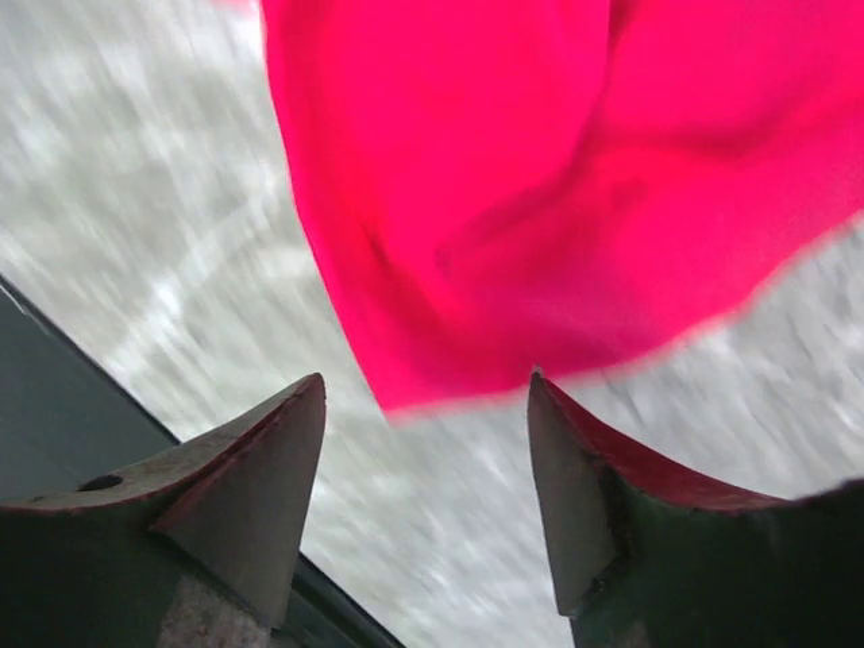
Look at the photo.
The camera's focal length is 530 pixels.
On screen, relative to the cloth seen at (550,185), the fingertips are lower.
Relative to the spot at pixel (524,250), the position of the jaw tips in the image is lower.
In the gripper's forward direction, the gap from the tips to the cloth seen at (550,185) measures 8 centimeters.
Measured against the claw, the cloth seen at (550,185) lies right.
